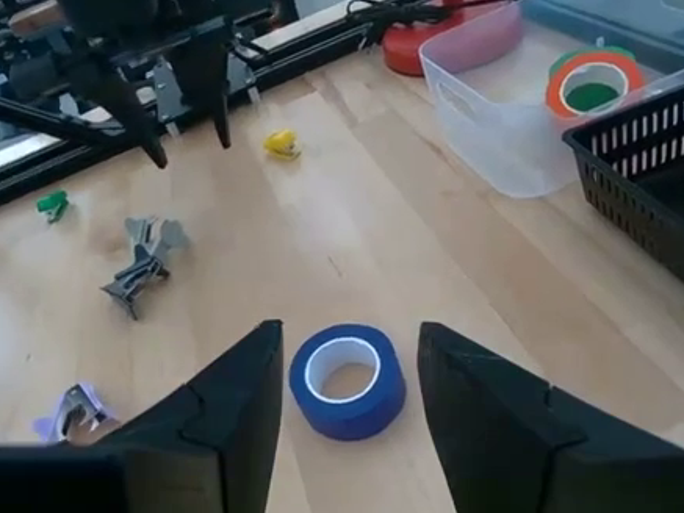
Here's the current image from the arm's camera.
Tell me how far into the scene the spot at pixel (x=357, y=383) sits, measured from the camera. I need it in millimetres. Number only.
297
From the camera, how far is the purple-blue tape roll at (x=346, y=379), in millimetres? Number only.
301
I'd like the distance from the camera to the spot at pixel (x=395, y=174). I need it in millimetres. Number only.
433
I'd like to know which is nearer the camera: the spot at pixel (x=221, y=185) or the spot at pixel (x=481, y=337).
spot at pixel (x=481, y=337)
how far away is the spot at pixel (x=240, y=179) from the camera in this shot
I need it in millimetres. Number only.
495
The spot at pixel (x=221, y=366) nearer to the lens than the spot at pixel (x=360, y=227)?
Yes
